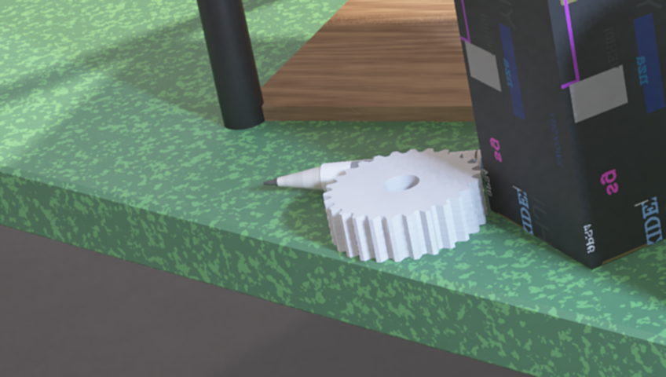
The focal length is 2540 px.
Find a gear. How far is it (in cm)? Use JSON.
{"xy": [405, 205], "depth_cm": 89.4}
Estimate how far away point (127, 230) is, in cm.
99.4
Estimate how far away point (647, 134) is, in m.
0.854
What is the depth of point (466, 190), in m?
0.896
